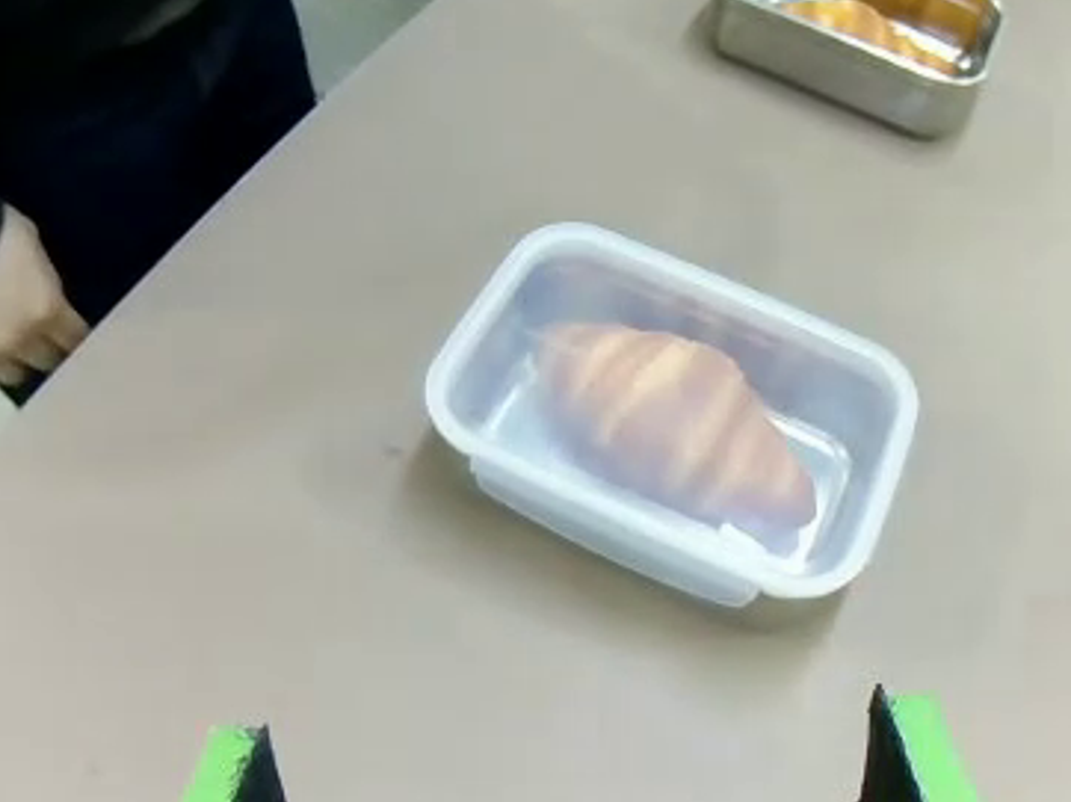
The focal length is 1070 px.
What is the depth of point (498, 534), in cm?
46.2
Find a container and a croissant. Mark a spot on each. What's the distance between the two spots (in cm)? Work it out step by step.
Container: pixel (835, 392), depth ≈ 47.0 cm
Croissant: pixel (652, 406), depth ≈ 46.0 cm
Gap in the image plane ≈ 8.4 cm
Depth gap = 47.0 − 46.0 = 1.0 cm
Straight-line distance = √(gap in the image plane² + depth gap²) = √(8.4² + 1.0²) = 8.5 cm
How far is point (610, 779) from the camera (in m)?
0.405
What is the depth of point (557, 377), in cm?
49.6
